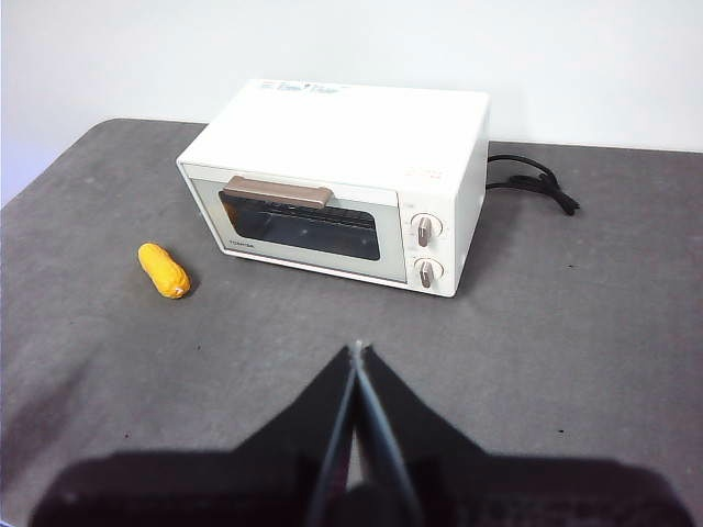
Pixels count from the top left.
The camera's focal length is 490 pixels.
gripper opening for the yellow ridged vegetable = 4.2 cm
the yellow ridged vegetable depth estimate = 71.8 cm
